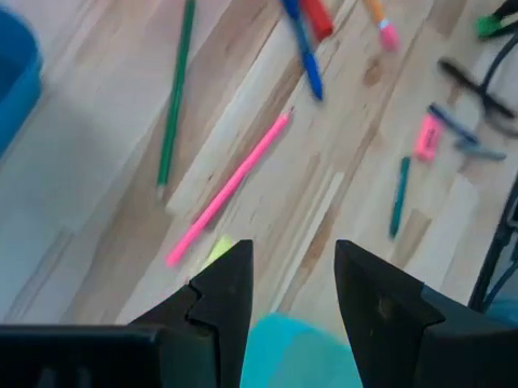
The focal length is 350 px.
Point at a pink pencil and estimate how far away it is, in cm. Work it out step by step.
Position in the image: (231, 185)
Edges: (168, 264), (290, 112)
Size in the image = √((290 − 168)² + (264 − 112)²) = 195 px
Real size ≈ 17.1 cm
Distance = focal length × real size ÷ size in the image = 350 × 17.1 ÷ 195 = 30.7 cm
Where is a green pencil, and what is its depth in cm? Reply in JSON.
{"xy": [174, 92], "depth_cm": 28.3}
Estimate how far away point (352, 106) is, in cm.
35.2
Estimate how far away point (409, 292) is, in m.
0.072
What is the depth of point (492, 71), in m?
0.428
